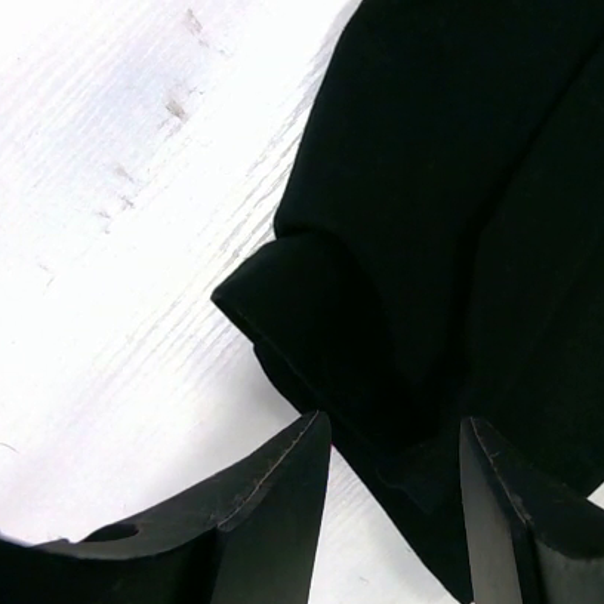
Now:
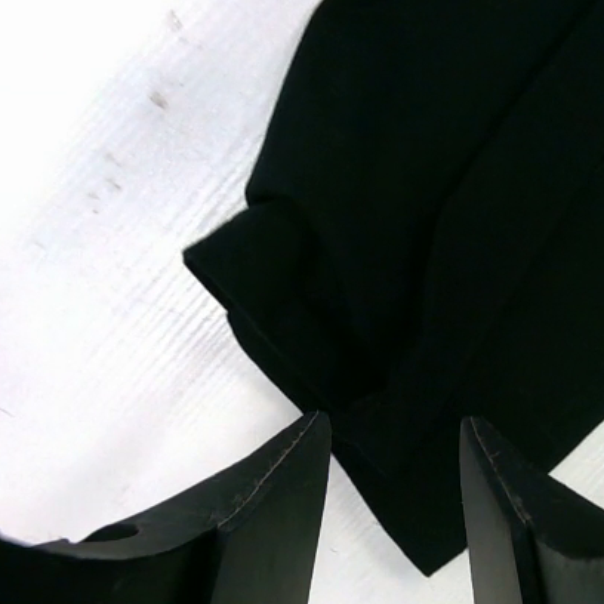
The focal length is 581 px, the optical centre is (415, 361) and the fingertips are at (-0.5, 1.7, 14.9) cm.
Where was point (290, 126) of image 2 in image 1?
[324, 150]
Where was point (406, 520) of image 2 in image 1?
[446, 553]
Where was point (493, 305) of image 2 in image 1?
[533, 332]
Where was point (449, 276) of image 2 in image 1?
[488, 302]
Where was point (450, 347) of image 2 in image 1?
[490, 375]
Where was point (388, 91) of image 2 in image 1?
[427, 107]
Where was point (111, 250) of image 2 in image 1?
[125, 274]
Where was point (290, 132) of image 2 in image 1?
[324, 156]
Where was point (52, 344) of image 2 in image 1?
[61, 375]
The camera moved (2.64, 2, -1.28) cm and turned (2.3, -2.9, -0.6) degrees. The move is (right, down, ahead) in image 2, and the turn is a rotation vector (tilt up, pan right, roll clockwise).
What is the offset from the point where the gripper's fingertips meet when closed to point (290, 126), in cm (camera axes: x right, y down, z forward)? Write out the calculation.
Match in image 1: (324, 150)
Lens distortion: small
With the camera's turn undone = (324, 150) rotated by (-2.3, 2.9, 0.6) degrees = (357, 177)
Shift in x = 357 - 290 = 67 px
Pixels from centre = 357 - 415 = -58 px
Depth = (focal length × move right - pixels from centre × move ahead) / shift = (581 × 2.64 - (-58) × (-1.28)) / 67 = (1533.84 - 74.24) / 67 = 1459.6 / 67 = 21.8 cm
Right of the camera = (x - centre x) × depth / focal length = (290 - 415) × 21.8 / 581 = -4.7 cm
Down from the camera = (y - centre y) × depth / focal length = (126 - 361) × 21.8 / 581 = -8.8 cm
From the fingertips = (right, down, depth) - fingertips = (-4.7, -8.8, 21.8) - (-0.5, 1.7, 14.9) = (-4.2, -10.5, 6.9) cm
Between the fingers? no
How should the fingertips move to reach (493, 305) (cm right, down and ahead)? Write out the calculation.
Match in image 1: (533, 332)
Lens distortion: small
With the camera's turn undone = (533, 332) rotated by (-2.3, 2.9, 0.6) degrees = (564, 357)
Shift in x = 564 - 493 = 71 px
Pixels from centre = 564 - 415 = 149 px
Depth = (focal length × move right - pixels from centre × move ahead) / shift = (581 × 2.64 - 149 × (-1.28)) / 71 = (1533.84 - (-190.72)) / 71 = 1724.56 / 71 = 24.3 cm
Right of the camera = (x - centre x) × depth / focal length = (493 - 415) × 24.3 / 581 = 3.3 cm
Down from the camera = (y - centre y) × depth / focal length = (305 - 361) × 24.3 / 581 = -2.3 cm
From the fingertips = (right, down, depth) - fingertips = (3.3, -2.3, 24.3) - (-0.5, 1.7, 14.9) = (3.8, -4.0, 9.4) cm
Between the fingers? no
